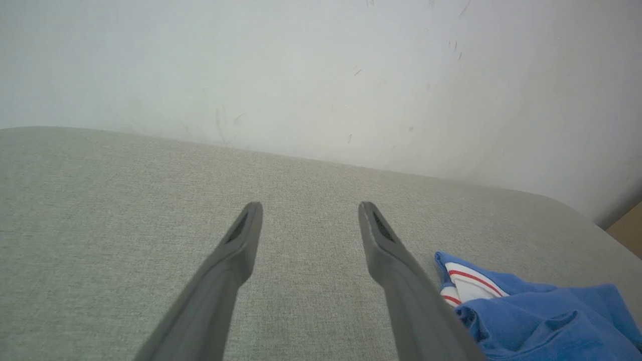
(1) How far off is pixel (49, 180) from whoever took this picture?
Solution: ~0.231 metres
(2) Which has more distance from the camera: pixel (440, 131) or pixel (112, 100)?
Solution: pixel (440, 131)
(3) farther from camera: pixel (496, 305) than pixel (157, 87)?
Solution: no
